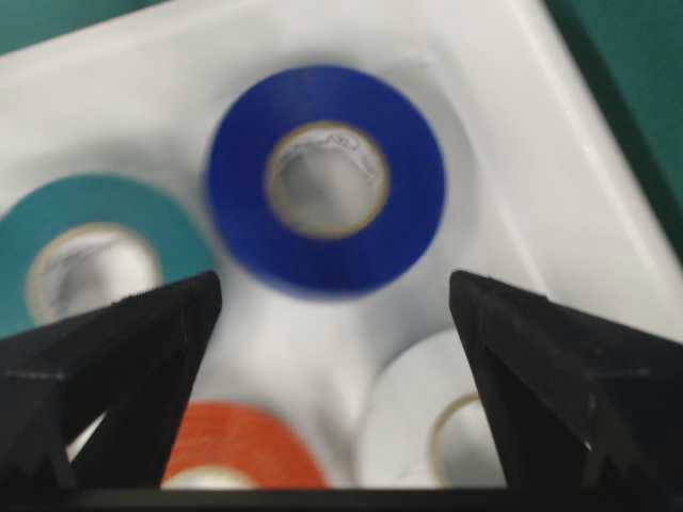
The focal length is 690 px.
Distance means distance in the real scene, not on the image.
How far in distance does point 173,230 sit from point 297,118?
0.051m

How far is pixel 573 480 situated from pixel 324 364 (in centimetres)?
11.3

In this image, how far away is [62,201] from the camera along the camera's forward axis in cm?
20.3

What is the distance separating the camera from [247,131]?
0.693 ft

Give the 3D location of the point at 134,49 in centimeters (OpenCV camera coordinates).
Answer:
(-6.4, -6.9, 21.9)

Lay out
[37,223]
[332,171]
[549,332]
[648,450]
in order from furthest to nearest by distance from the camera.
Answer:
1. [332,171]
2. [37,223]
3. [549,332]
4. [648,450]

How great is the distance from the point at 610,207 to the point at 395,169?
0.065m

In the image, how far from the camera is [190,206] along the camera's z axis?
8.94 inches

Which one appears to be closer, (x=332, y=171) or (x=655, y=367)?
(x=655, y=367)

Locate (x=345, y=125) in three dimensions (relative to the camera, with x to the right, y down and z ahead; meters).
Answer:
(0.002, -0.044, 0.215)

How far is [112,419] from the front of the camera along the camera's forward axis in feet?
0.406

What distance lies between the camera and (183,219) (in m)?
0.205

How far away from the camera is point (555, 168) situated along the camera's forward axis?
218mm

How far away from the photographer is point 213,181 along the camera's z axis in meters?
0.207

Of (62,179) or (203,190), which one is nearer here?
(62,179)

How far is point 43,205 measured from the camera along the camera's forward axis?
0.202 m

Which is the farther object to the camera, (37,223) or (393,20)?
(393,20)

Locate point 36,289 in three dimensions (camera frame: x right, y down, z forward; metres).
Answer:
(-0.086, 0.007, 0.199)

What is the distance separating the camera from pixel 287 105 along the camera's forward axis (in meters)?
0.214

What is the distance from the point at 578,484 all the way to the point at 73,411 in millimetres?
78

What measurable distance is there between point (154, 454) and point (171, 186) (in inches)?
4.93

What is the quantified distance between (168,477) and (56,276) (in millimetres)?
66

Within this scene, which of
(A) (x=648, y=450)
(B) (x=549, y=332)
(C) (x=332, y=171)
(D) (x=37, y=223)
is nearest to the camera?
(A) (x=648, y=450)
